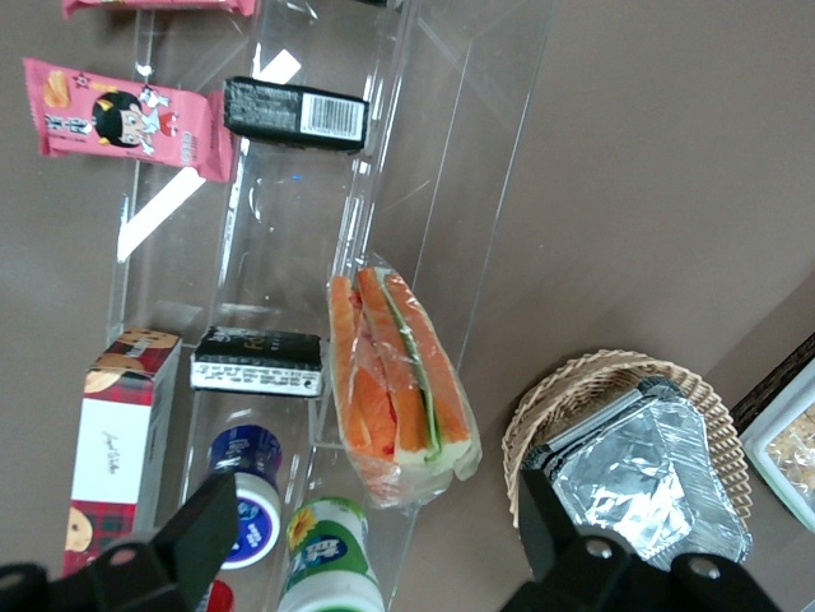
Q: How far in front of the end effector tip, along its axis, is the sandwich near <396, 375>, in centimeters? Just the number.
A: 6.3
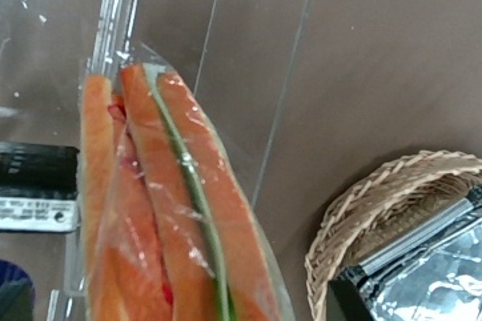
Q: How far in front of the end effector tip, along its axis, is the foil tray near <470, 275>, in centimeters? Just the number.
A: 25.4
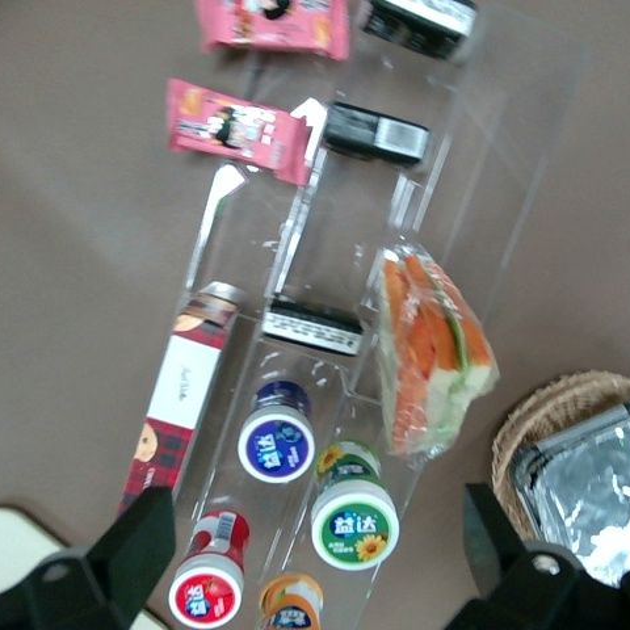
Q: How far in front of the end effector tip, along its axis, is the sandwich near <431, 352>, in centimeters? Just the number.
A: 13.2
